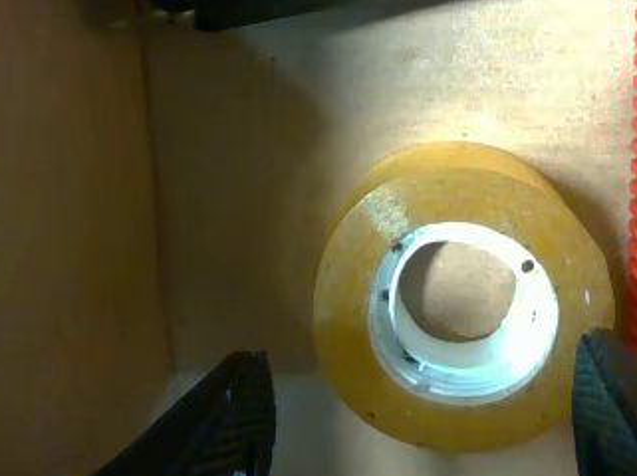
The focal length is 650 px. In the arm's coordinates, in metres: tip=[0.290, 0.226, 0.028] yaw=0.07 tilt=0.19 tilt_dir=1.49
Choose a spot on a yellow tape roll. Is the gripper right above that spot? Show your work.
Yellow tape roll: at (463, 395)
Spot straight below the gripper: (406, 318)
Error right in the image ≈ 0.010 m
Error up in the image ≈ -0.011 m
Image right, in the arm's axes = (cos(yaw), sin(yaw)) = (cos(0.07), sin(0.07)) = (0.998, 0.070)
Image up, in the arm's axes = (-sin(yaw), cos(yaw)) = (-0.070, 0.998)
Move = error right * image right + error up * image up = 0.010 * (0.998, 0.070) + (-0.011) * (-0.070, 0.998) = (0.011, -0.010) m
New position = tip + move = (0.290, 0.226) + (0.011, -0.010) = (0.301, 0.216) m
Distance to move = sqrt(0.011^2 + (-0.010)^2) = 0.015 m
Lined up (within 0.02 m)? 0.015 < 0.02, so yes
